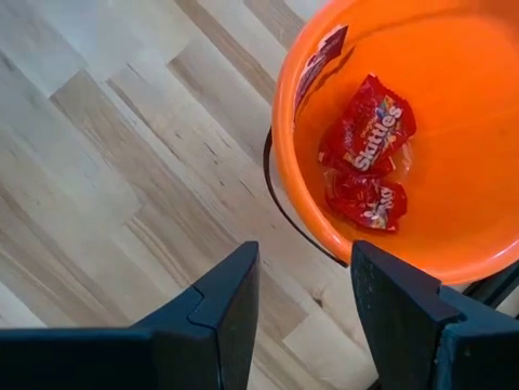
Does the red packet seen at x=374, y=126 appear somewhere other than left of the photo's centre?
=> yes
Is more or less of the orange plastic bucket seen at x=468, y=55 found on the photo's left half than on its right half?
=> less
